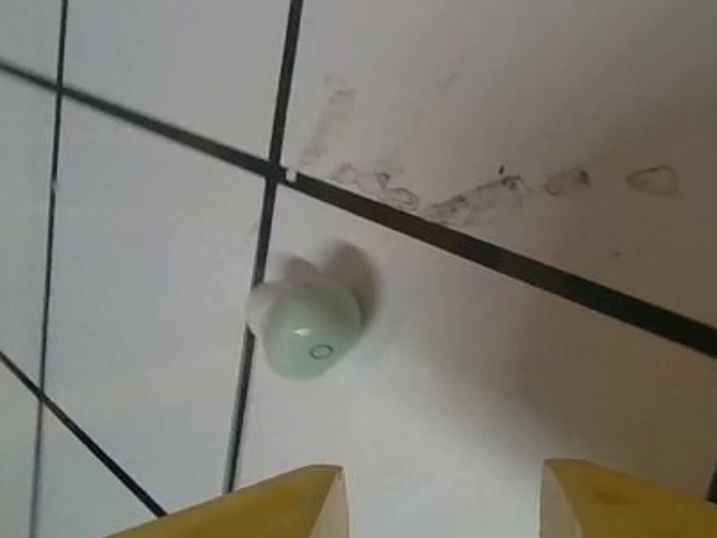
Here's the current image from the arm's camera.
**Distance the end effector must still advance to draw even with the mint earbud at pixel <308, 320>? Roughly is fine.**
0.04 m

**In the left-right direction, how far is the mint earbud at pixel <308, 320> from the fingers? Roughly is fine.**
Left 0.02 m

